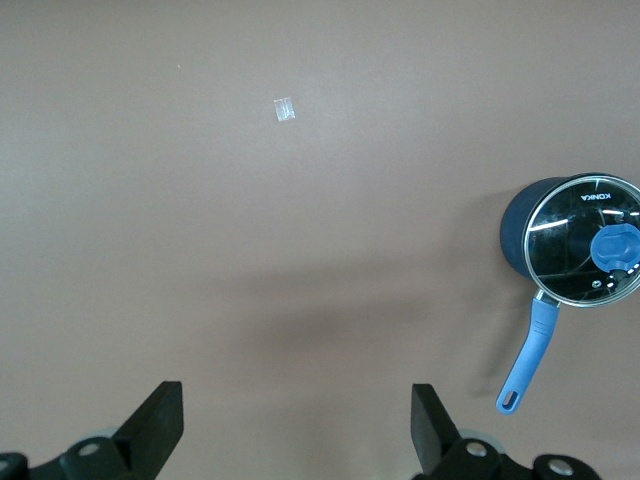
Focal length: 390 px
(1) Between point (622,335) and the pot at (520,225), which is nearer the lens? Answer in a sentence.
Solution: The pot at (520,225) is in front.
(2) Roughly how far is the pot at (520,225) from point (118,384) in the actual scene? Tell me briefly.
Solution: Close to 0.659 m.
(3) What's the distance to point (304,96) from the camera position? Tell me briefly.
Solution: 0.549 m or so.
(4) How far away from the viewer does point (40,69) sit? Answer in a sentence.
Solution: I'd say 0.546 m.
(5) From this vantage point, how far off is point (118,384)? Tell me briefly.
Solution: Somewhere near 0.628 m.
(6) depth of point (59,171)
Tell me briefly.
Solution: Close to 0.570 m.
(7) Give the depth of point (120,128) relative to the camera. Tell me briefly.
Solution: Roughly 0.559 m from the viewpoint.
